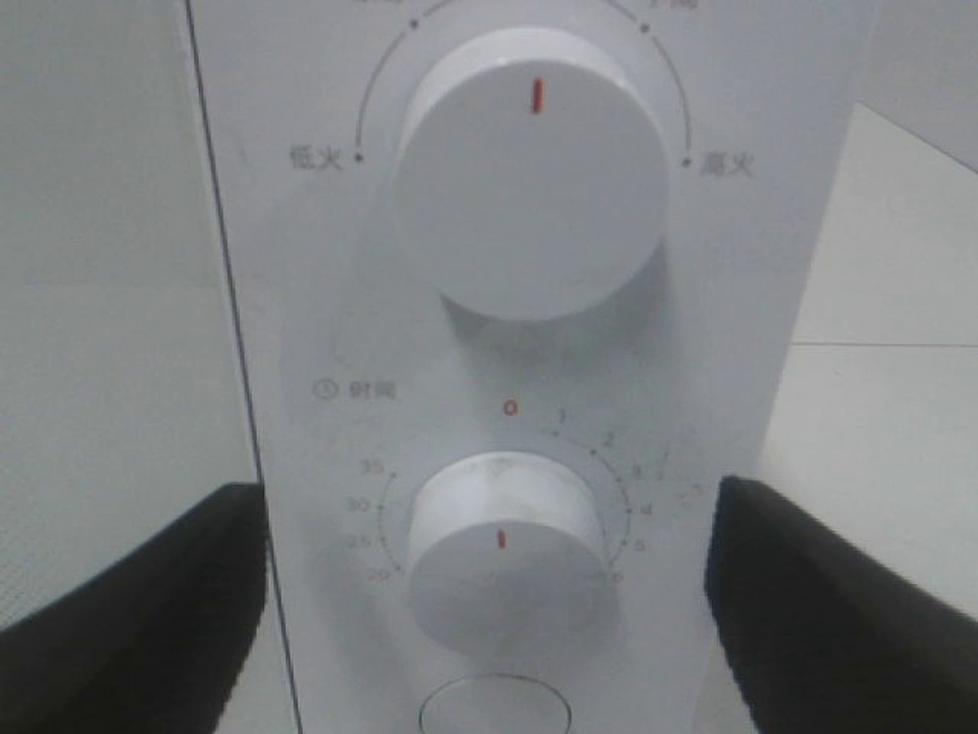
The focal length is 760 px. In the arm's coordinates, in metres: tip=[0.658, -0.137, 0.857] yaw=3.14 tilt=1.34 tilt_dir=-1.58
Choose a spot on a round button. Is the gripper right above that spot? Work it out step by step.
Round button: pixel (492, 711)
Going straight down, the gripper lands at: (483, 619)
Offset right in the picture ≈ 0.006 m
Offset up in the picture ≈ 0.017 m (as if seen from straight overhead; perspective puts the point's pixel below the landing spot)
Picture right, in the arm's axes = (cos(yaw), sin(yaw)) = (cos(3.14), sin(3.14)) = (-1.000, 0.002)
Picture up, in the arm's axes = (-sin(yaw), cos(yaw)) = (-0.002, -1.000)
Move = offset right × picture right + offset up × picture up = 0.006 × (-1.000, 0.002) + 0.017 × (-0.002, -1.000) = (-0.006, -0.017) m
New position = tip + move = (0.658, -0.137) + (-0.006, -0.017) = (0.652, -0.154) m
Distance to move = √((-0.006)² + (-0.017)²) = 0.018 m
Lined up (within 0.02 m)? 0.018 < 0.02, so yes
